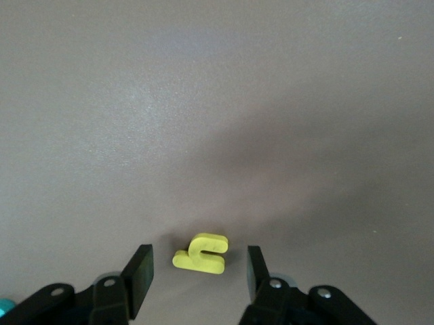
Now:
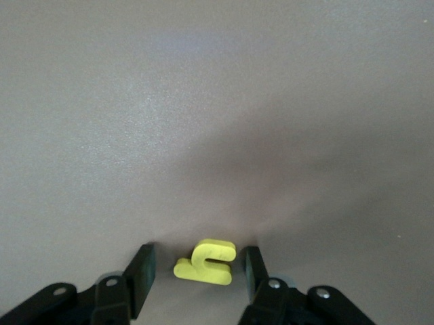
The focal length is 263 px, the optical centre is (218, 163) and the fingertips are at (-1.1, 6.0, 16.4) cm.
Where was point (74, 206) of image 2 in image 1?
[84, 204]
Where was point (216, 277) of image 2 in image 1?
[211, 267]
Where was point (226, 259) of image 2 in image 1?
[219, 251]
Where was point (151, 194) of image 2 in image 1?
[152, 193]
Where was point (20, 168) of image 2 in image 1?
[35, 170]
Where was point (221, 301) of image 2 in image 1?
[215, 288]
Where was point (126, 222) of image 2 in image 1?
[130, 218]
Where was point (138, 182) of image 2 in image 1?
[141, 182]
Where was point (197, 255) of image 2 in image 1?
[193, 247]
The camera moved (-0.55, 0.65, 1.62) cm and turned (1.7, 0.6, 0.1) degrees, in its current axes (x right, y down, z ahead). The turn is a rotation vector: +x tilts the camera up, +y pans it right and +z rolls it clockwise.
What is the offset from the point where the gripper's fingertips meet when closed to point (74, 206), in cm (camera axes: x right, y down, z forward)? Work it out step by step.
Same point in image 1: (84, 204)
Lens distortion: small
With the camera's turn undone = (84, 204) rotated by (-1.7, -0.6, -0.1) degrees = (80, 213)
Parallax in y = 213 - 206 = 7 px, too small to triangulate
Estimated depth ≈ 15.8 cm
Right of the camera = (x - centre x) × depth / focal length = (74 - 218) × 15.8 / 263 = -8.7 cm
Down from the camera = (y - centre y) × depth / focal length = (206 - 163) × 15.8 / 263 = 2.6 cm
From the fingertips = (right, down, depth) - fingertips = (-8.7, 2.6, 15.8) - (-1.1, 6.0, 16.4) = (-7.6, -3.4, -0.6) cm
Between the fingers? no
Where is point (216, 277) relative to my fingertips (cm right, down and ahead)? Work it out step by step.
Same point in image 1: (211, 267)
Lens distortion: small
With the camera's turn undone = (211, 267) rotated by (-1.7, -0.6, -0.1) degrees = (208, 276)
Parallax in x = 208 - 216 = -8 px, too small to triangulate
Estimated depth ≈ 14.9 cm
Right of the camera = (x - centre x) × depth / focal length = (216 - 218) × 14.9 / 263 = -0.1 cm
Down from the camera = (y - centre y) × depth / focal length = (277 - 163) × 14.9 / 263 = 6.5 cm
From the fingertips = (right, down, depth) - fingertips = (-0.1, 6.5, 14.9) - (-1.1, 6.0, 16.4) = (1.0, 0.5, -1.5) cm
Between the fingers? yes
